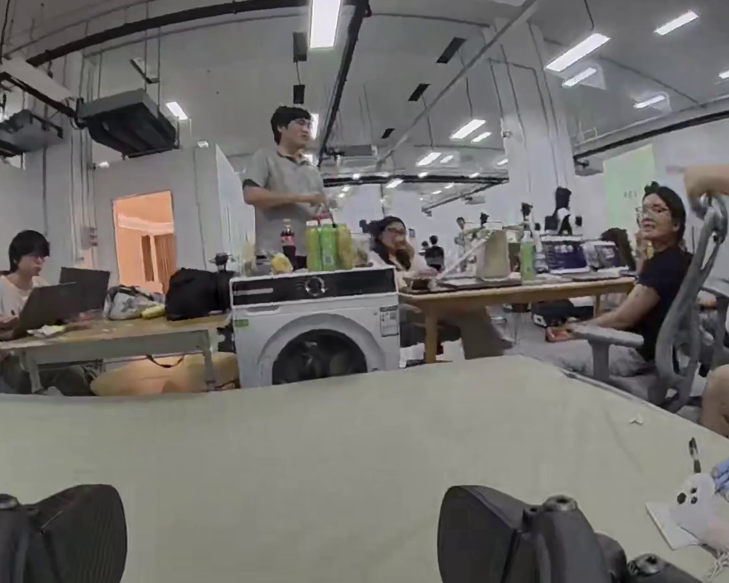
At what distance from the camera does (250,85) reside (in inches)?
272.09

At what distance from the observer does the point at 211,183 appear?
5.719 meters

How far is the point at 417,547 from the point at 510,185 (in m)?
7.090

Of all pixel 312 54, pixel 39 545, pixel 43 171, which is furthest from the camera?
pixel 312 54

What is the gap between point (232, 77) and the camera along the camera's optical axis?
6682 millimetres

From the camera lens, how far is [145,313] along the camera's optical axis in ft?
3.699

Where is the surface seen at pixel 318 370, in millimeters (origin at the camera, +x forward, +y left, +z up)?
(1311, 163, -287)

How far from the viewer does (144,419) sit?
0.680 meters

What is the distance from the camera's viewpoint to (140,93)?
401.2 cm

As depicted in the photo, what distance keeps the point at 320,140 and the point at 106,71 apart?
463.8 centimetres

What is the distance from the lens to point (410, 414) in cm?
70.2

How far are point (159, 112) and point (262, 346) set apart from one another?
17.357 ft

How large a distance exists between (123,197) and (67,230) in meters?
1.163

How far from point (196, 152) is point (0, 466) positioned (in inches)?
246.72

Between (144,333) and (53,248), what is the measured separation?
5.575 m

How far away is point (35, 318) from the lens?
2.924 ft

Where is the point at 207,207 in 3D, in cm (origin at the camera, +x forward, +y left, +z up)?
(572.8, 257.3, 145.9)

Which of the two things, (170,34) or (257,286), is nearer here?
(257,286)

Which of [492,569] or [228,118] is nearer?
[492,569]

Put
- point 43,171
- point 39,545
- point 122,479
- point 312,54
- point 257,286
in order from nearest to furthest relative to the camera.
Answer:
point 39,545 < point 122,479 < point 257,286 < point 43,171 < point 312,54

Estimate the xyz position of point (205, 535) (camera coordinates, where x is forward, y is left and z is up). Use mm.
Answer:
(337, 172, -286)

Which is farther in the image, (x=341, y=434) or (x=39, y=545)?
(x=341, y=434)

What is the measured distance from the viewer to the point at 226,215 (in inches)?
242.11
